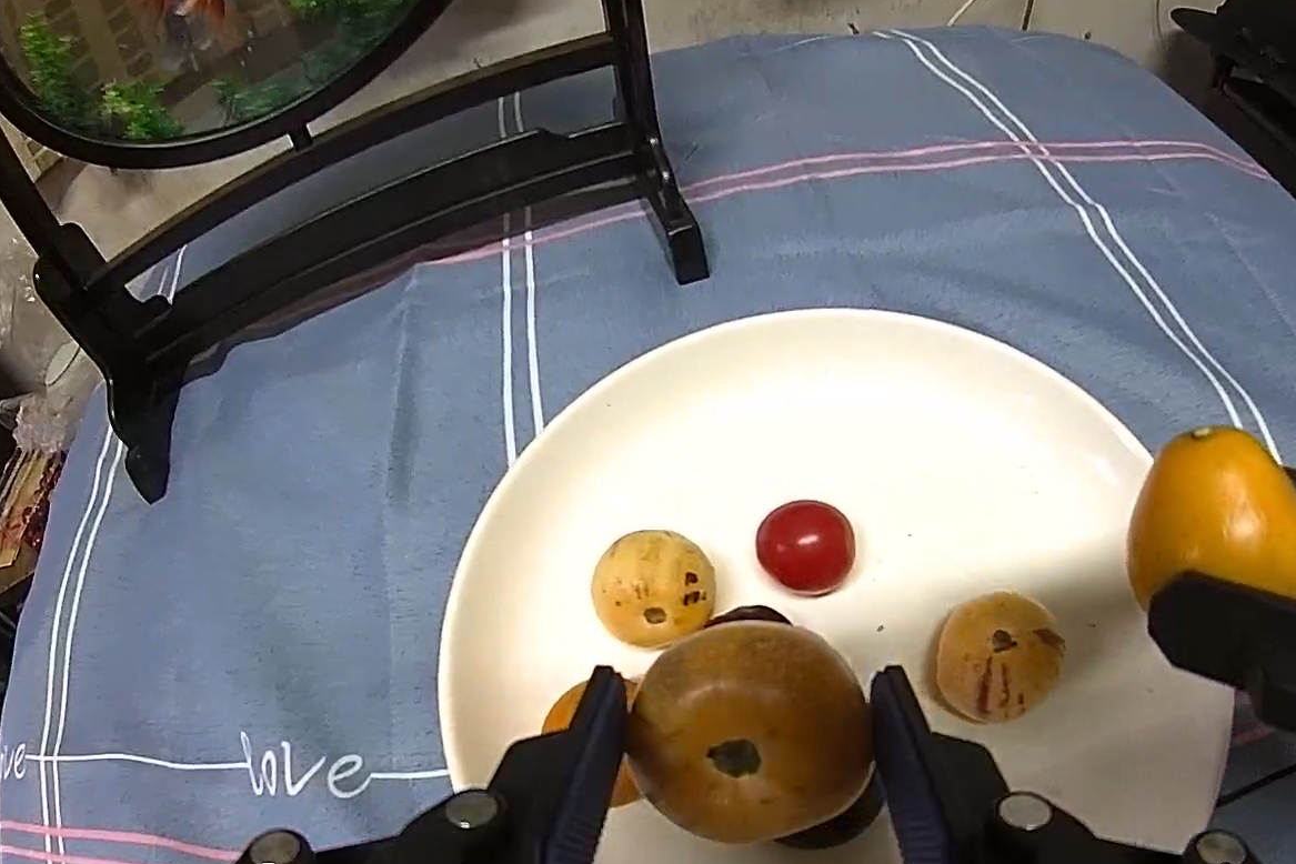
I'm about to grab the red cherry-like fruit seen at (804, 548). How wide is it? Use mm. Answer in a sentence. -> To grasp the red cherry-like fruit seen at (804, 548), the gripper must open about 32 mm.
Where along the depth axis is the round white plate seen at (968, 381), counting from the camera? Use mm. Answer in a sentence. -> In camera coordinates, the round white plate seen at (968, 381) has a depth of 246 mm.
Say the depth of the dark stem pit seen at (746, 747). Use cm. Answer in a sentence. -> The estimated depth of the dark stem pit seen at (746, 747) from the camera is 11 cm.
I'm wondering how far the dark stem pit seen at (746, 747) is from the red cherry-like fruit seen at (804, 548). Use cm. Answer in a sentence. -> The distance from the red cherry-like fruit seen at (804, 548) to the dark stem pit seen at (746, 747) is 11 cm.
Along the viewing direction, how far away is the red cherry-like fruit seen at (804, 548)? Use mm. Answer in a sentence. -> Looking through the camera, the red cherry-like fruit seen at (804, 548) is about 211 mm away.
